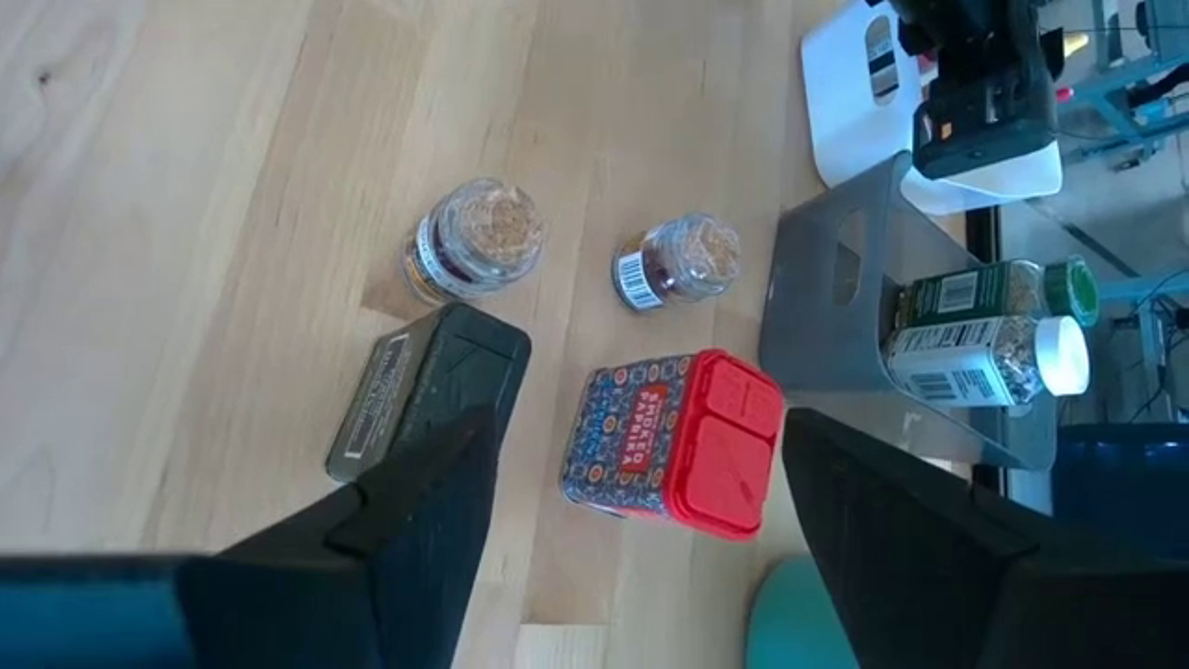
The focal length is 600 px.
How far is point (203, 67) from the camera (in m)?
0.22
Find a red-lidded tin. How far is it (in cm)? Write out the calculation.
Location: (669, 437)
Opposite edges: (657, 518), (694, 353)
Apparent span = √((694 - 657)² + (518 - 353)²) = 169 px
True span ≈ 6.4 cm
Depth = focal length × true span / apparent span = 600 × 6.4 / 169 = 22.7 cm
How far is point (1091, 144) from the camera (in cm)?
302.2
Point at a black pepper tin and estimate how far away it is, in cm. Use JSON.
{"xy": [402, 402], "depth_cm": 16.9}
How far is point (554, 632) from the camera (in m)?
0.26
